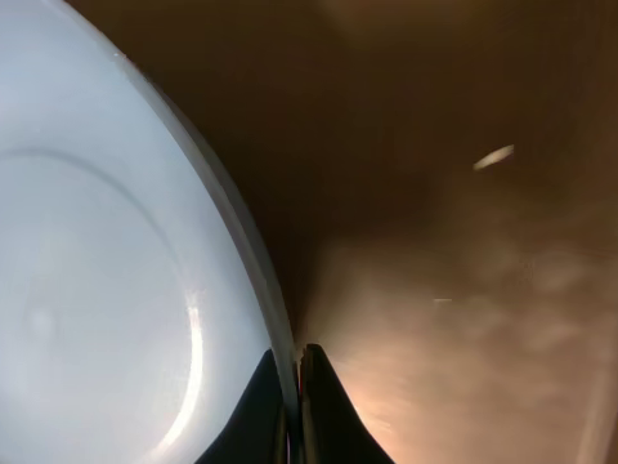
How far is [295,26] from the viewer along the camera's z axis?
0.120 metres

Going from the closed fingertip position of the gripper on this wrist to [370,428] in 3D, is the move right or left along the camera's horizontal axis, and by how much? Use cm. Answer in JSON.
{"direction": "right", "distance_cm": 2.6}

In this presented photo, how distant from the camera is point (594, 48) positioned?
0.110 metres

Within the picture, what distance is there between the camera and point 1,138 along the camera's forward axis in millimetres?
125

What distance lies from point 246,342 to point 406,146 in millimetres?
73

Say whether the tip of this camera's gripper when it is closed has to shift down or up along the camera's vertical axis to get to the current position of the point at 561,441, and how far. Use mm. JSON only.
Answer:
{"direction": "down", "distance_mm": 27}

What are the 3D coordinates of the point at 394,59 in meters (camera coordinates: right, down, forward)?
(0.024, -0.048, 0.117)

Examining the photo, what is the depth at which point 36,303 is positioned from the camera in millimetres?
133

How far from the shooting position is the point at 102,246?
0.415ft

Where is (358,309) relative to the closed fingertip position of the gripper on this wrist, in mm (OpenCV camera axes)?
(21, -11, 35)

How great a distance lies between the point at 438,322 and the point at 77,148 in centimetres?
12.0

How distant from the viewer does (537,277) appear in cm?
12.1

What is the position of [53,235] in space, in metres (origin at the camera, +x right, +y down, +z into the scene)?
(-0.082, 0.001, 0.128)

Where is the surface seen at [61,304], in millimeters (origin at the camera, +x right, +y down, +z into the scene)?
(-81, 24, 132)

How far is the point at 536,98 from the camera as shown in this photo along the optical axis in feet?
0.374

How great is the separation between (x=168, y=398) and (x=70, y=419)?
0.039 metres

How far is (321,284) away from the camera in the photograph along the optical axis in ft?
0.426

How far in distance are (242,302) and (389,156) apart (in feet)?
0.196

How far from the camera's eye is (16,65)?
11.9 centimetres

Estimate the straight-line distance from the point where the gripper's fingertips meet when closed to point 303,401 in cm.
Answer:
2.5

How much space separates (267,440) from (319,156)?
0.085 metres

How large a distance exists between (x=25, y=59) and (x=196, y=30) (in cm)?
5.2
